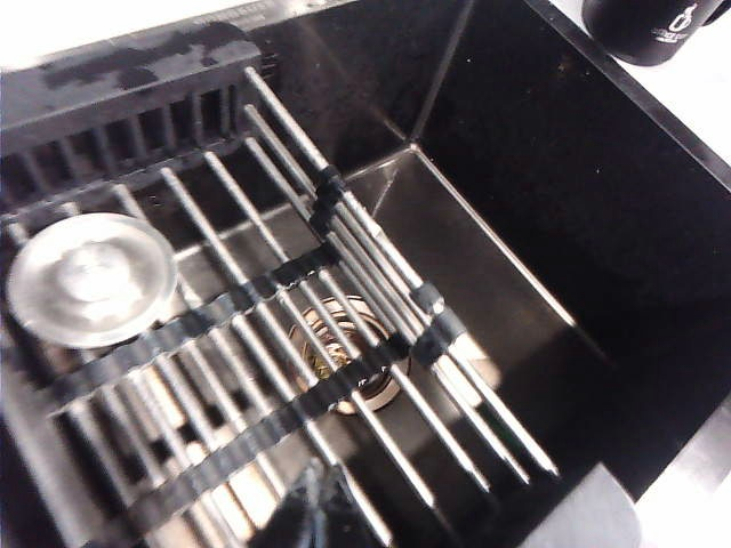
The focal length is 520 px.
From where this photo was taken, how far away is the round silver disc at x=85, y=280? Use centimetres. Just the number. 28.9
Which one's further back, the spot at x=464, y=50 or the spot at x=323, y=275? spot at x=464, y=50
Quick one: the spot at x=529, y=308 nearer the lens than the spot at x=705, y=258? no
